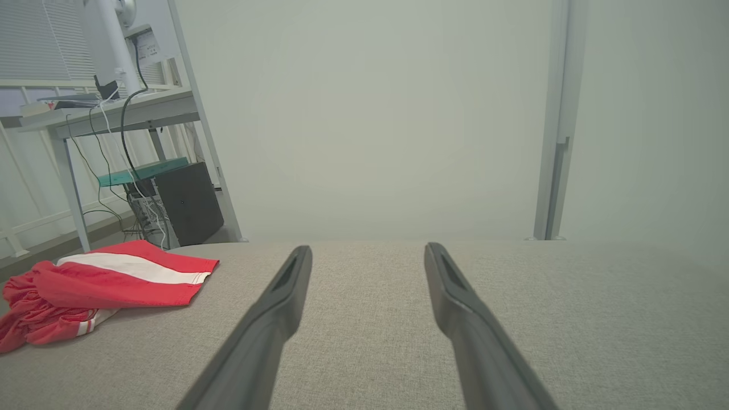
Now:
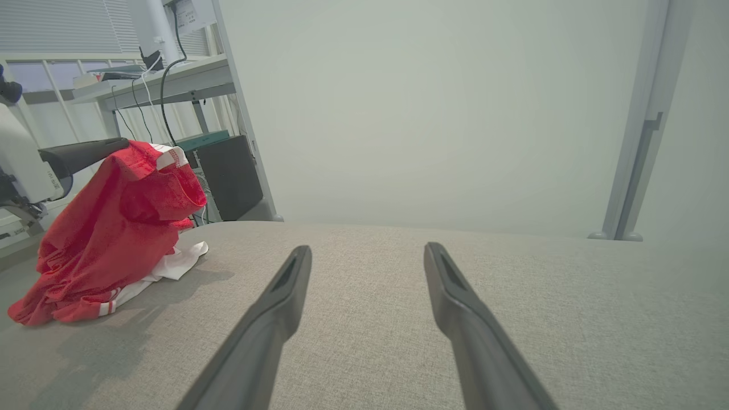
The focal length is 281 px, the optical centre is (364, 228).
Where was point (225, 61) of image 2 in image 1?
[190, 92]
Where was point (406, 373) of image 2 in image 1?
[373, 348]
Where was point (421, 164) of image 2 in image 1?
[379, 184]
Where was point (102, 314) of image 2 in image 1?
[80, 333]
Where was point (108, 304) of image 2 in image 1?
[87, 323]
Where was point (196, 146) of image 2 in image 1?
[154, 173]
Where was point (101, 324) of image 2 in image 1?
[80, 343]
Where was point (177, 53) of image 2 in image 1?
[138, 84]
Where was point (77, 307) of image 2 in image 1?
[54, 328]
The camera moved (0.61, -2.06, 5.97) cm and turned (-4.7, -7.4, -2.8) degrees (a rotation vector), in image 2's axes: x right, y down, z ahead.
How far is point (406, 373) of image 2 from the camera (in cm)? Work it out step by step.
Same point in image 1: (373, 348)
Lens distortion: small
Corrected for the turn = (373, 348) rotated by (4.7, 7.4, 2.8) degrees = (404, 324)
Parallax in y = 324 - 373 = -49 px
Pixels from centre = 324 - 228 = 96 px
Depth = (focal length * move down - pixels from centre * move ahead) / parallax = (281 * (-2.06) - 96 * 5.97) / (-49) = (-578.86 - 573.12) / (-49) = -1151.98 / (-49) = 23.5 cm
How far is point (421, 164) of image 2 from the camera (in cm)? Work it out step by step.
Same point in image 1: (379, 184)
Lens distortion: small
Corrected for the turn = (379, 184) rotated by (4.7, 7.4, 2.8) degrees = (419, 161)
Parallax in y = 161 - 164 = -3 px, too small to triangulate
Depth: about 71.9 cm
